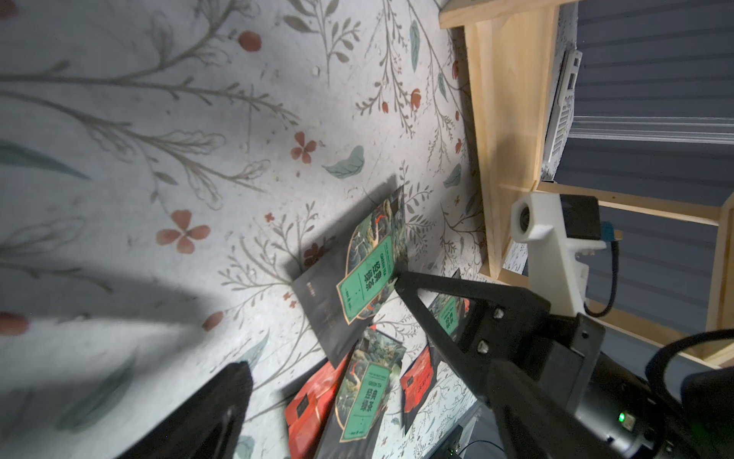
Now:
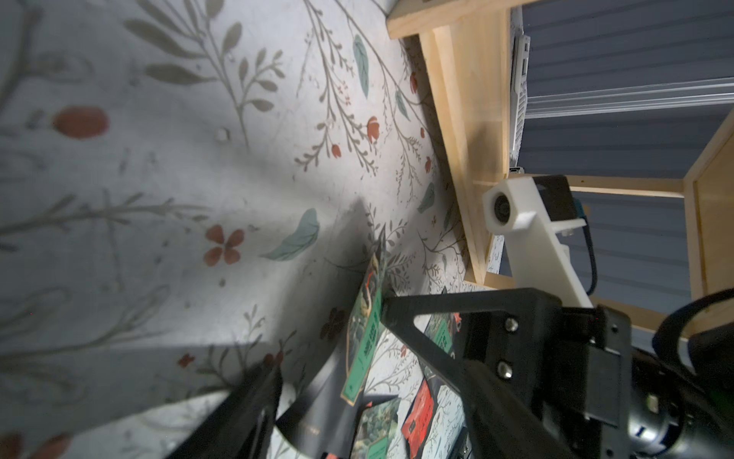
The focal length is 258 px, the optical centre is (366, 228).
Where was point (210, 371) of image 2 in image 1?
[280, 233]
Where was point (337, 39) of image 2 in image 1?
[399, 21]
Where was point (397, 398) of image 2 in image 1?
[401, 346]
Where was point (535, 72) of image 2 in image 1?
[582, 91]
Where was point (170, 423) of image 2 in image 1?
[254, 256]
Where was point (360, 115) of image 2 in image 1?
[407, 85]
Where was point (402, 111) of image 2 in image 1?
[442, 92]
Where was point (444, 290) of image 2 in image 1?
[457, 272]
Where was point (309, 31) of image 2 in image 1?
[380, 11]
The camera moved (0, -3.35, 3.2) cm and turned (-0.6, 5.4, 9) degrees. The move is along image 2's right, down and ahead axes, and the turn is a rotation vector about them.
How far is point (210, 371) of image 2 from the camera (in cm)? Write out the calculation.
Same point in image 1: (280, 233)
Lens distortion: small, but non-square pixels can throw off triangulation
Estimated depth ~ 8.0 cm
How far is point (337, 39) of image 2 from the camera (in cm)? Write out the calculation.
Same point in image 1: (399, 21)
Lens distortion: small, but non-square pixels can throw off triangulation
Estimated depth ~ 10.4 cm
